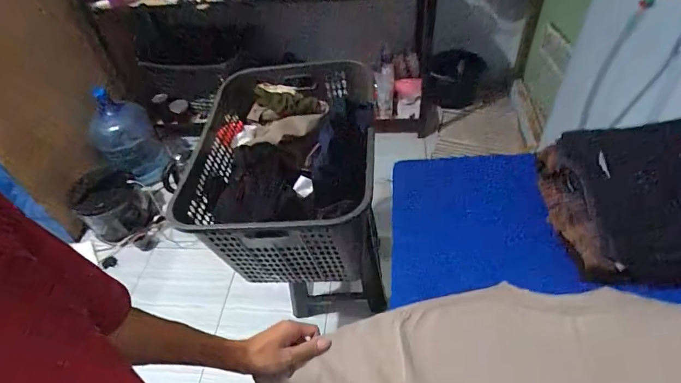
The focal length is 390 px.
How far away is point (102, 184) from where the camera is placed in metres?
1.72

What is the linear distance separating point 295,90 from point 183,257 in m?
1.01

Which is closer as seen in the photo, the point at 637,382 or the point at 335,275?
the point at 637,382

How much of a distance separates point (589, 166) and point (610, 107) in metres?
0.59

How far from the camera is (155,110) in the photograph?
7.349 ft

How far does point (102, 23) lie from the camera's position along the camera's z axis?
5.826 ft

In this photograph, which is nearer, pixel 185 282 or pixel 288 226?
pixel 288 226

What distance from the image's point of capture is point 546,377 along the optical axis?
0.54 meters

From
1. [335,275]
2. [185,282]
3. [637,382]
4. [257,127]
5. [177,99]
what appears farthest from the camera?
[177,99]

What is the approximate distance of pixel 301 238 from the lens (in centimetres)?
79.1

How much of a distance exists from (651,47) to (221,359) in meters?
1.09

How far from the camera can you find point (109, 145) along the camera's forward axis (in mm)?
1798

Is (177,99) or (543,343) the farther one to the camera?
(177,99)

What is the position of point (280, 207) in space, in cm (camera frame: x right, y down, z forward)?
(-15.5, 4.1, 100.2)

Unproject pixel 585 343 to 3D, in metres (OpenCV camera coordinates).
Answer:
(0.340, 0.211, 0.540)

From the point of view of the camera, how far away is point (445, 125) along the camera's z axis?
6.730 ft

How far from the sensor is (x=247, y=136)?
1.05 metres

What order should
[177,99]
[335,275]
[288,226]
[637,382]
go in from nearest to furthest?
[637,382] < [288,226] < [335,275] < [177,99]

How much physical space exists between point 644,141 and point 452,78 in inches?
62.06

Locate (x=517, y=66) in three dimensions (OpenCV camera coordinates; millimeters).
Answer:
(931, -657, 2055)

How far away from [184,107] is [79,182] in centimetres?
67.2

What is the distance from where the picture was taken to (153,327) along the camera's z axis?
0.47 m

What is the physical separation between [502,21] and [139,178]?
1.85 m
